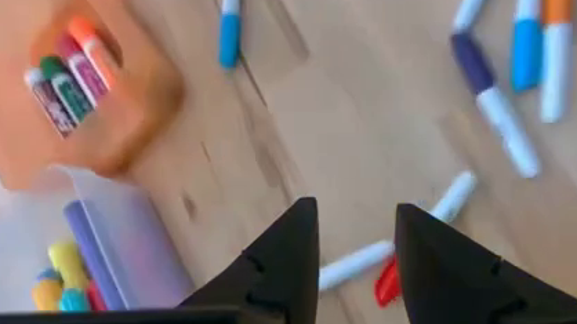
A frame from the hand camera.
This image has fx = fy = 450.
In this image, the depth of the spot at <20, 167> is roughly 13 inches.
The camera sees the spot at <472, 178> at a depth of 9 inches.
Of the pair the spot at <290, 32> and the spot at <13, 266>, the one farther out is the spot at <13, 266>.
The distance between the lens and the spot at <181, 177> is 13 inches.
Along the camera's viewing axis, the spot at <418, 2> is 10 inches out.
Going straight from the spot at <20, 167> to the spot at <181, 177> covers 4 inches.
